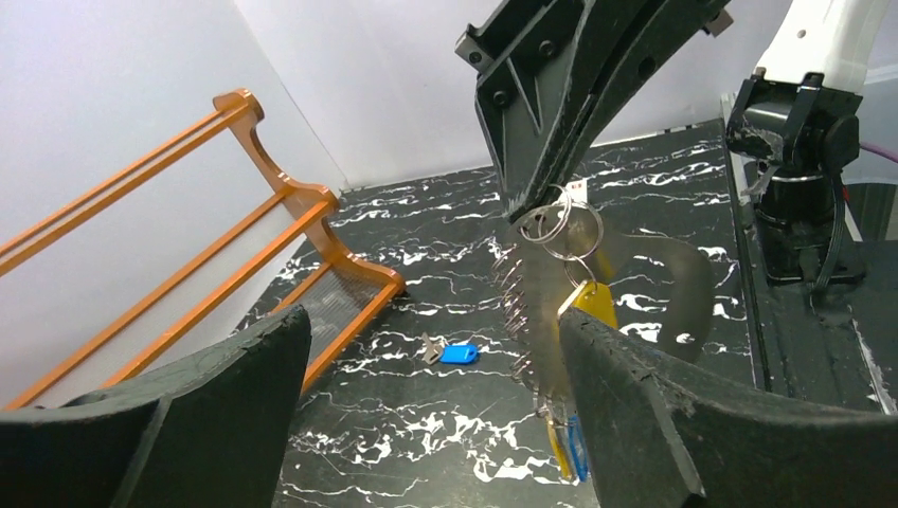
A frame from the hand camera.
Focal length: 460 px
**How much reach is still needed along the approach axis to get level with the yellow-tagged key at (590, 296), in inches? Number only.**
0.7

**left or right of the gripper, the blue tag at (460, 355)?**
right

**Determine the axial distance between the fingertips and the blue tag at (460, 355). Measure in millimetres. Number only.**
157

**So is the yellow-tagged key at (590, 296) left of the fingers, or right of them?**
right

